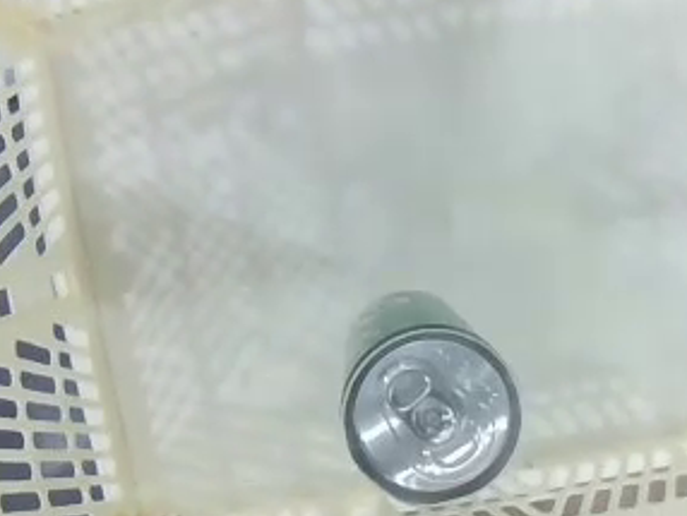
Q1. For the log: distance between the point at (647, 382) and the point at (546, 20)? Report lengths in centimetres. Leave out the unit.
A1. 16.3

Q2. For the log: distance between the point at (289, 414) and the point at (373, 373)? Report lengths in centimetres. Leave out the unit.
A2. 14.3

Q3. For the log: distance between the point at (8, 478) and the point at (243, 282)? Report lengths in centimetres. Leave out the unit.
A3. 13.6

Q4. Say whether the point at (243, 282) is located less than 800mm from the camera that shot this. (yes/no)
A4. Yes

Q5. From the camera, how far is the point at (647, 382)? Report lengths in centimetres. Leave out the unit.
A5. 36.5

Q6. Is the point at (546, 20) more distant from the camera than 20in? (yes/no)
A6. No

